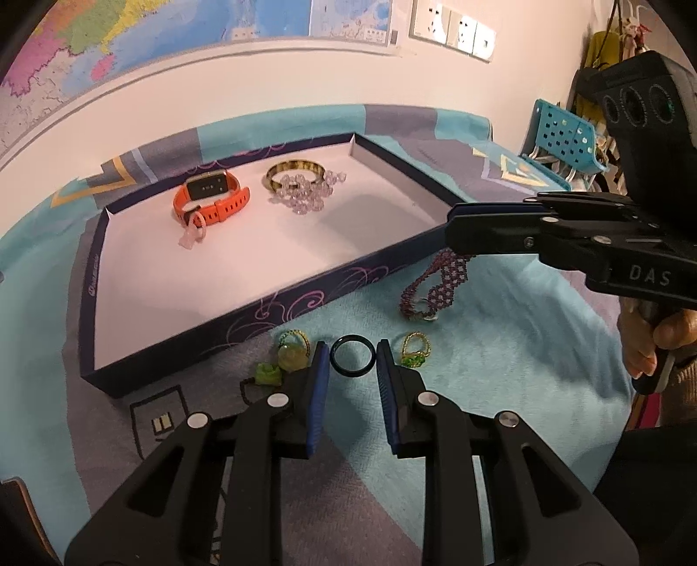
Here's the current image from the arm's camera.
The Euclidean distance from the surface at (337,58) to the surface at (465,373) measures 0.416 m.
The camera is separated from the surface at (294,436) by 0.067 m.
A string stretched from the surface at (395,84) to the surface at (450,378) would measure 0.453 m.
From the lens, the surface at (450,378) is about 0.139 m away.
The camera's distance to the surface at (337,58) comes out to 0.290 m.
